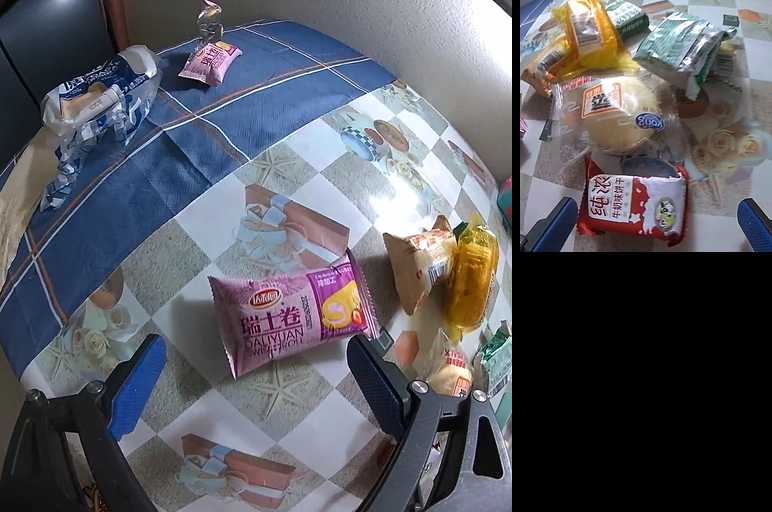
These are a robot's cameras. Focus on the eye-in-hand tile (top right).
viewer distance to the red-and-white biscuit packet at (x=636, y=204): 114 millimetres
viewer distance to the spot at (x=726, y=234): 114 millimetres
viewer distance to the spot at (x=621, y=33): 206 millimetres
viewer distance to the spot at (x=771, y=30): 179 millimetres
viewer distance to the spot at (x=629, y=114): 125 millimetres
